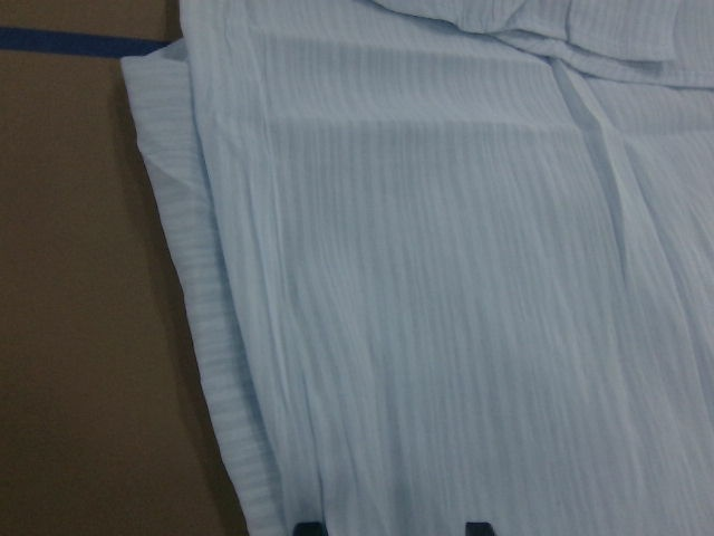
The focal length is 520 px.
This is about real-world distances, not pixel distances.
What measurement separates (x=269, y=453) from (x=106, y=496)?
1.88 inches

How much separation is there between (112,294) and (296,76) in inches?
4.26

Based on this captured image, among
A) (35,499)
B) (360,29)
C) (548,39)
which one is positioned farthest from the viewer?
(548,39)

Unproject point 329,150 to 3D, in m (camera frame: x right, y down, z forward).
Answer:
(-0.011, -0.046, 0.199)

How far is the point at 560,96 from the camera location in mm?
235

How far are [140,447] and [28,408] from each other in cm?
3.4

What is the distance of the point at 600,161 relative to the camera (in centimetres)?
22.7

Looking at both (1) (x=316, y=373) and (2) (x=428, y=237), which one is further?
(2) (x=428, y=237)

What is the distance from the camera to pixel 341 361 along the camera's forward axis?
17.4 centimetres

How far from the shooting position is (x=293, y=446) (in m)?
0.163

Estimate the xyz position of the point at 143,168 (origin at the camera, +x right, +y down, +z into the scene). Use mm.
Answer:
(-76, -36, 184)

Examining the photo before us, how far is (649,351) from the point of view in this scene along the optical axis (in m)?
0.202

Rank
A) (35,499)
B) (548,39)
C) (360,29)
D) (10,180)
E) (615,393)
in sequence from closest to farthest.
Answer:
1. (35,499)
2. (10,180)
3. (615,393)
4. (360,29)
5. (548,39)

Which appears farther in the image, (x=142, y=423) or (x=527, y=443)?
(x=527, y=443)

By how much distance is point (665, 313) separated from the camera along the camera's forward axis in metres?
0.209

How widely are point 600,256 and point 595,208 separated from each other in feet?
0.070

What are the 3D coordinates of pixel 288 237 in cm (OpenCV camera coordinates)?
(-2.5, -1.2, 18.5)

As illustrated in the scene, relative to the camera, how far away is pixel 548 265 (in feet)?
0.671

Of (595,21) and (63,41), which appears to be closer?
(63,41)

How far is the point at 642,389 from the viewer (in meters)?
0.197

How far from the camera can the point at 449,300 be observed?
0.193 metres

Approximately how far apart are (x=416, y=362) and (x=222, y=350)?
0.218ft

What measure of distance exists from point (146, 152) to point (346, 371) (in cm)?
10.3
